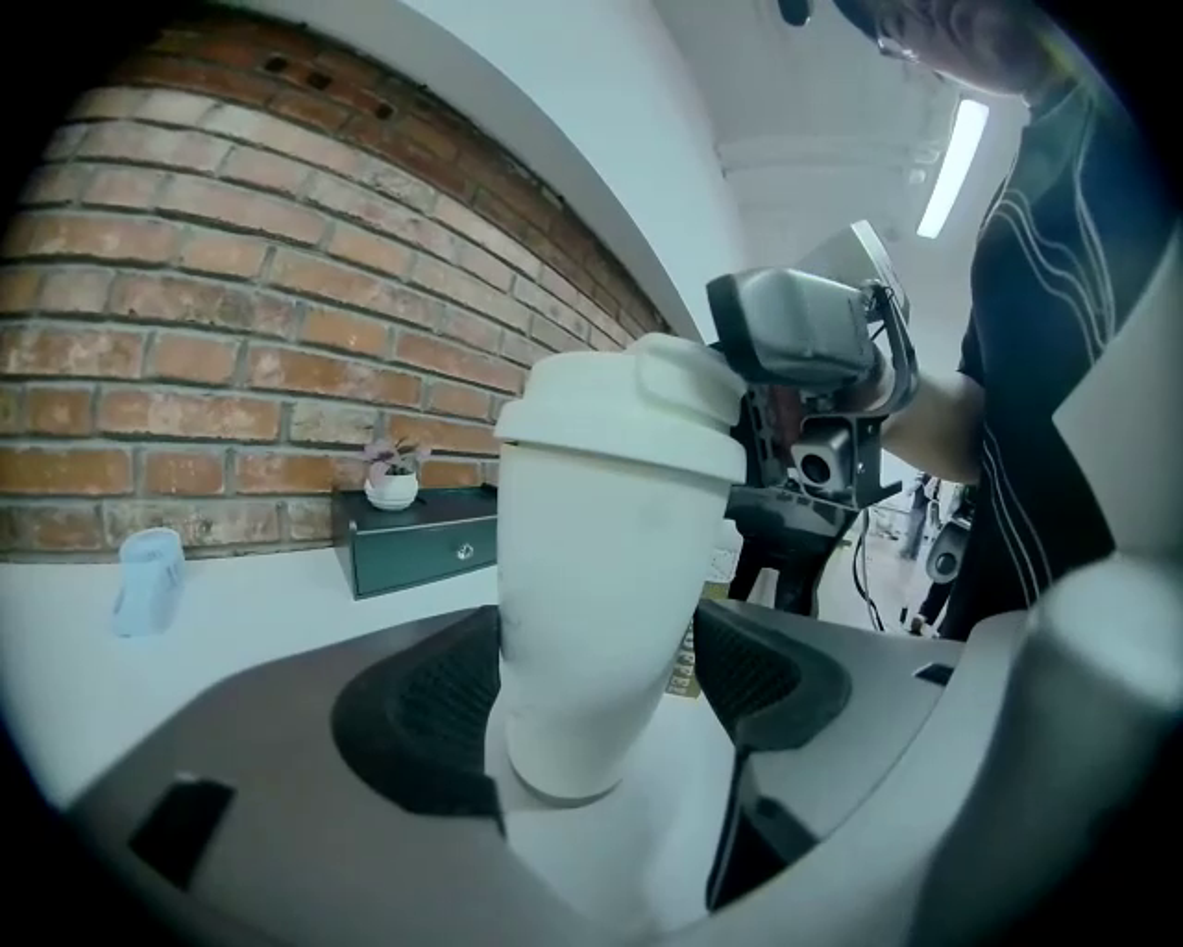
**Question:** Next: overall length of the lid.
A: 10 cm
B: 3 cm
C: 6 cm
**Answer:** C

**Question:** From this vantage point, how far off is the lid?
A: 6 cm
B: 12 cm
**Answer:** A

